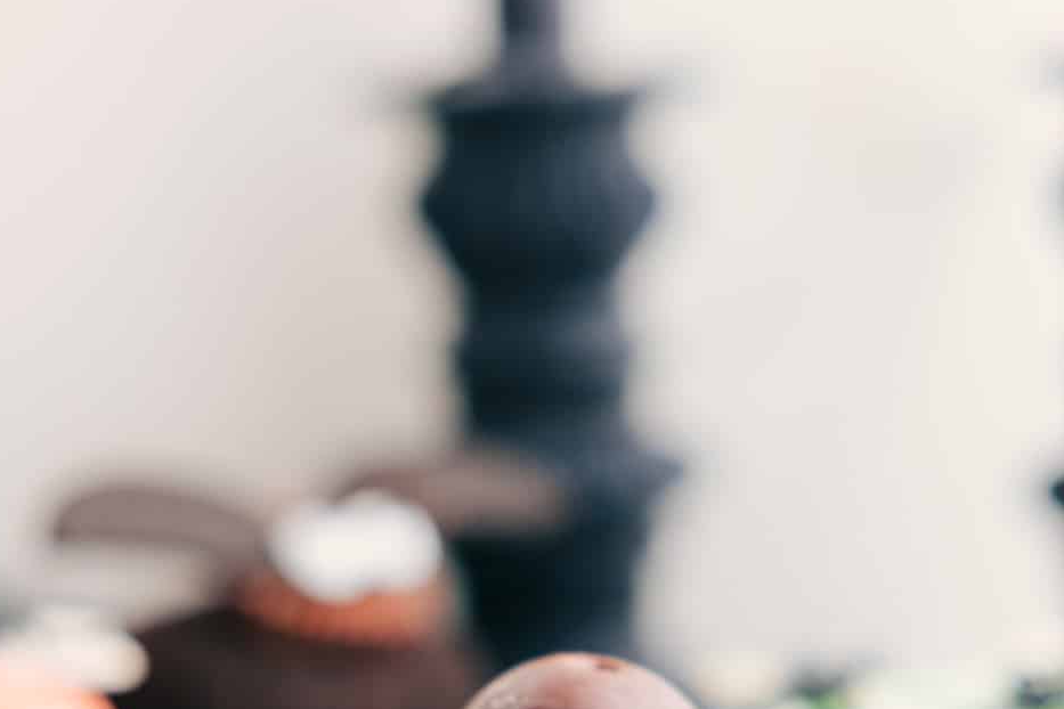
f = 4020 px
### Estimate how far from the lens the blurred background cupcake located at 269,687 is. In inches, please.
roughly 24.0 in

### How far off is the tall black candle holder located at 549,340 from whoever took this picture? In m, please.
roughly 0.682 m

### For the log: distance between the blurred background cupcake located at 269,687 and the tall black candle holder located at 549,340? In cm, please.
roughly 10.3 cm

